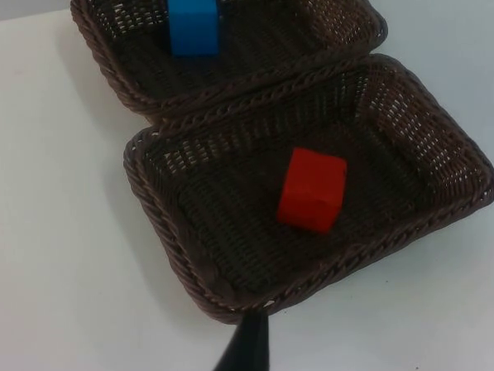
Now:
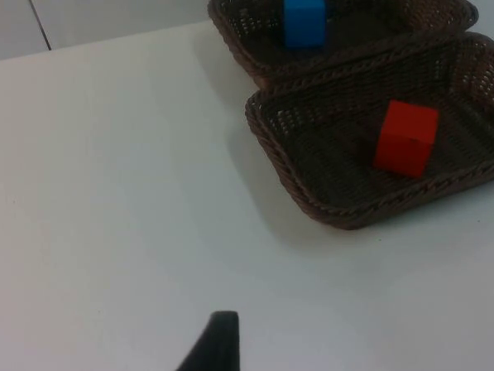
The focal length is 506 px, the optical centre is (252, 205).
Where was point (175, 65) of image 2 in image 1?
[34, 71]
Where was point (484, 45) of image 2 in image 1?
[394, 71]
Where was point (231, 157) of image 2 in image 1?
[110, 206]
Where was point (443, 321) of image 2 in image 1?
out of view
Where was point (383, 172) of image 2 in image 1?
[288, 227]
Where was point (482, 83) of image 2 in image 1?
[390, 112]
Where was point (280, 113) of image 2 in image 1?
[167, 155]
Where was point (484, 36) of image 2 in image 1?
[394, 60]
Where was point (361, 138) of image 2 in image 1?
[262, 181]
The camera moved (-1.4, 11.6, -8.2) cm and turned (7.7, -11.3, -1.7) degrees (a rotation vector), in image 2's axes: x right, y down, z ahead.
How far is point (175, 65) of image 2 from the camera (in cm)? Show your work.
Same point in image 1: (34, 71)
Lens distortion: small
With the camera's turn undone = (34, 71) rotated by (-7.7, 11.3, 1.7) degrees = (151, 143)
Shift in y = 143 - 65 = 78 px
Pixels from centre = 143 - 205 = -62 px
Depth = (focal length · move down - pixels from centre · move ahead) / shift = (506 · 11.6 - (-62) · (-8.2)) / 78 = (5869.6 - 508.4) / 78 = 5361.2 / 78 = 68.7 cm
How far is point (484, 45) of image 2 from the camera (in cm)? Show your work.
Same point in image 1: (394, 71)
Lens distortion: small
With the camera's turn undone = (394, 71) rotated by (-7.7, 11.3, 1.7) degrees = (507, 140)
Shift in y = 140 - 45 = 95 px
Pixels from centre = 140 - 205 = -65 px
Depth = (focal length · move down - pixels from centre · move ahead) / shift = (506 · 11.6 - (-65) · (-8.2)) / 95 = (5869.6 - 533) / 95 = 5336.6 / 95 = 56.2 cm
